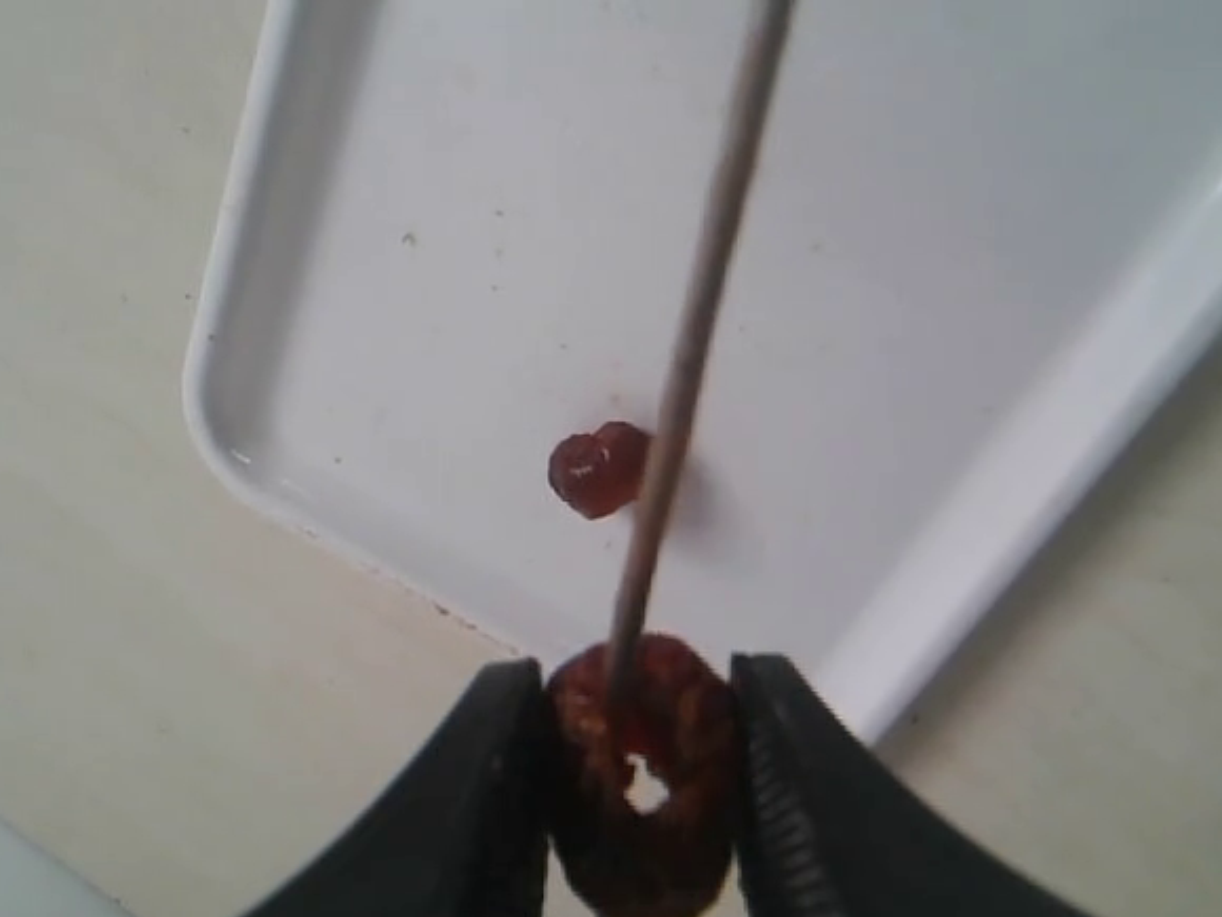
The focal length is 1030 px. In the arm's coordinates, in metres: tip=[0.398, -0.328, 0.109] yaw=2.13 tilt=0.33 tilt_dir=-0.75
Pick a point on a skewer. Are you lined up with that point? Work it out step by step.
Skewer: at (702, 317)
Spot straight below the gripper: (634, 735)
Error right in the picture: about -0.022 m (as if seen from straight overhead; perspective puts the point's pixel right of the landing spot)
Error up in the picture: about 0.012 m
Picture right, in the arm's axes = (cos(yaw), sin(yaw)) = (cos(2.13), sin(2.13)) = (-0.531, 0.848)
Picture up, in the arm's axes = (-sin(yaw), cos(yaw)) = (-0.848, -0.531)
Move = error right * picture right + error up * picture up = -0.022 * (-0.531, 0.848) + 0.012 * (-0.848, -0.531) = (0.002, -0.025) m
New position = tip + move = (0.398, -0.328) + (0.002, -0.025) = (0.400, -0.353) m
Distance to move = sqrt(0.002^2 + (-0.025)^2) = 0.025 m
Lined up (within 0.02 m)? 0.025 >= 0.02, so no
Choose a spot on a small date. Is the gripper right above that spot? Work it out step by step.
Small date: at (597, 471)
Spot straight below the gripper: (634, 735)
Error right in the picture: about -0.041 m
Error up in the picture: about -0.019 m (as if seen from straight overhead; perspective puts the point's pixel above the landing spot)
Picture right, in the arm's axes = (cos(yaw), sin(yaw)) = (cos(2.13), sin(2.13)) = (-0.531, 0.848)
Picture up, in the arm's axes = (-sin(yaw), cos(yaw)) = (-0.848, -0.531)
Move = error right * picture right + error up * picture up = -0.041 * (-0.531, 0.848) + (-0.019) * (-0.848, -0.531) = (0.038, -0.025) m
New position = tip + move = (0.398, -0.328) + (0.038, -0.025) = (0.436, -0.353) m
Distance to move = sqrt(0.038^2 + (-0.025)^2) = 0.045 m
Lined up (within 0.02 m)? 0.045 >= 0.02, so no
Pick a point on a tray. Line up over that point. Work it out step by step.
Tray: at (940, 254)
Spot straight below the gripper: (634, 735)
Error right in the picture: about 0.024 m
Error up in the picture: about 0.029 m
Picture right, in the arm's axes = (cos(yaw), sin(yaw)) = (cos(2.13), sin(2.13)) = (-0.531, 0.848)
Picture up, in the arm's axes = (-sin(yaw), cos(yaw)) = (-0.848, -0.531)
Move = error right * picture right + error up * picture up = 0.024 * (-0.531, 0.848) + 0.029 * (-0.848, -0.531) = (-0.037, 0.005) m
New position = tip + move = (0.398, -0.328) + (-0.037, 0.005) = (0.361, -0.323) m
Distance to move = sqrt((-0.037)^2 + 0.005^2) = 0.037 m
Already lined up (within 0.02 m)? 0.037 >= 0.02, so no
